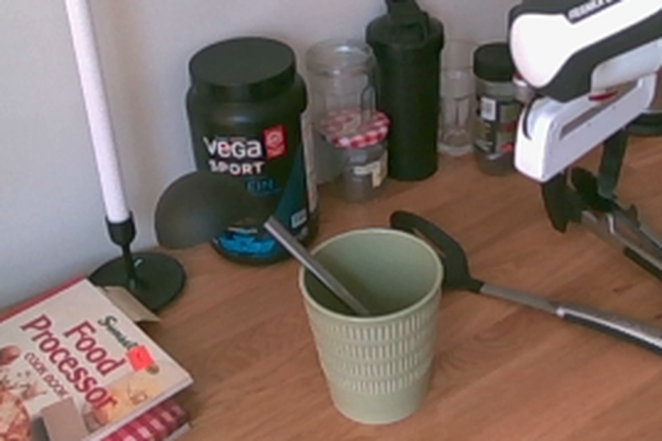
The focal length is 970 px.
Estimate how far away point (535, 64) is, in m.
0.807
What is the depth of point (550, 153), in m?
0.950
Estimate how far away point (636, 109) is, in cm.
103.9
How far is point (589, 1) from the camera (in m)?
0.738
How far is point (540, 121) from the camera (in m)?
0.931
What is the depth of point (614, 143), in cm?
105.6
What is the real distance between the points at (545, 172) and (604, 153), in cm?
14.3
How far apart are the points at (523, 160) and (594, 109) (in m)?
0.094
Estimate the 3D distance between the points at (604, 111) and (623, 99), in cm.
3.4
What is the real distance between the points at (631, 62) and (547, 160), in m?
0.170
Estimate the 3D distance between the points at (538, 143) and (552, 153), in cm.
2.6
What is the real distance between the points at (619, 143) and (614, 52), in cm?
33.4
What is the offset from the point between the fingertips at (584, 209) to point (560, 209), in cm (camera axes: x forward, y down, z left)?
-5.4, -0.4, 3.5
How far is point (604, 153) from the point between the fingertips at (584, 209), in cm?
6.6
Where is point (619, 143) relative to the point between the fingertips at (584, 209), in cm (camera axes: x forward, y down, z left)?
-2.0, -7.3, -3.4
